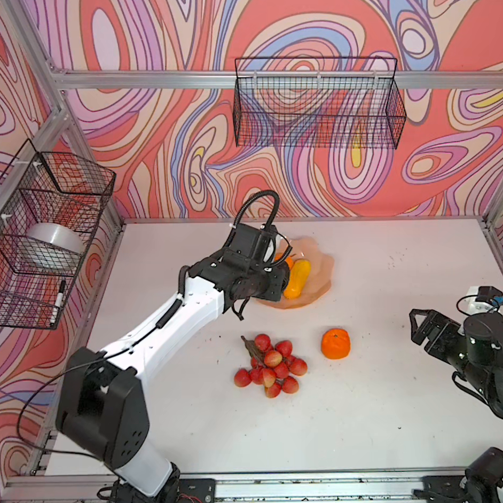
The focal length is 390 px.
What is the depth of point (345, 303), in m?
1.049
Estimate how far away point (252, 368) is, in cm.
89.9
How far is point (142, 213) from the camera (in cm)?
125.6
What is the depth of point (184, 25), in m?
0.861
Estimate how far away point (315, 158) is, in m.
1.127
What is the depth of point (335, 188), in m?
1.203
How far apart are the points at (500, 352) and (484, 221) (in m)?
0.873
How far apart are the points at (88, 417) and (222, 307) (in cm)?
22.3
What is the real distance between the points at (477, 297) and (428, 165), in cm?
59.5
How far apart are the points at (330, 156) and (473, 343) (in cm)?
71.6
